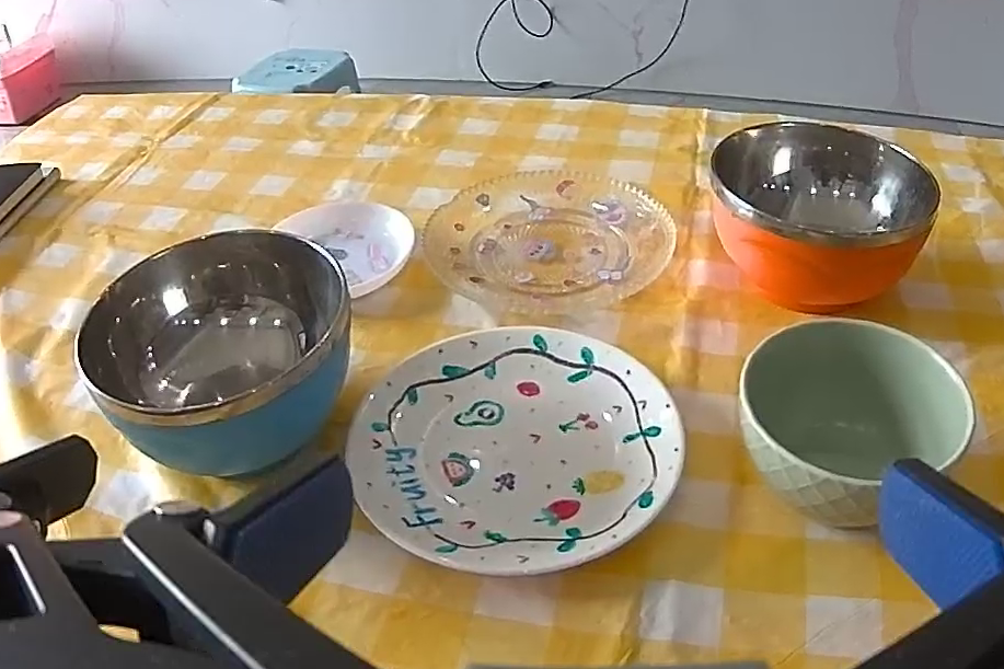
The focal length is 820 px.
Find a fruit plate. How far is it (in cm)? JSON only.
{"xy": [516, 448], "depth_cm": 35.0}
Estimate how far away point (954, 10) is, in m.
1.52
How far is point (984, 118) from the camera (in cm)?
163.1
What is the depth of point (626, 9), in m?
1.59
